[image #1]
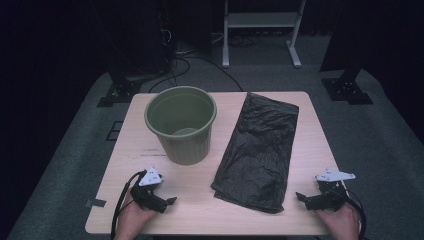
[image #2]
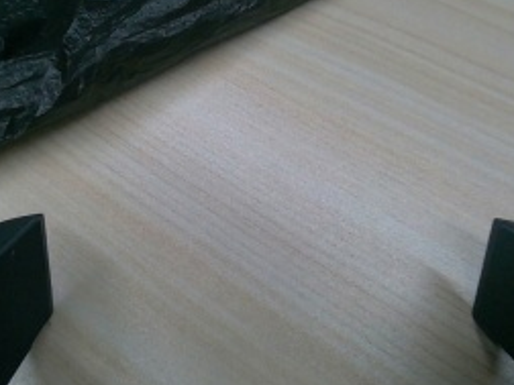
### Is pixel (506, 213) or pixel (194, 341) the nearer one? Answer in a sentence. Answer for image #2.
Pixel (194, 341) is in front.

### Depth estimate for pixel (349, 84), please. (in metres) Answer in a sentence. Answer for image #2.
Pixel (349, 84) sits about 0.145 m away.

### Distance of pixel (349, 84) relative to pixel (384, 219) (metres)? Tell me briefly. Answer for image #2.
Approximately 0.047 m.

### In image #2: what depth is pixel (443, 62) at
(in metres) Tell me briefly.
Somewhere near 0.152 m.

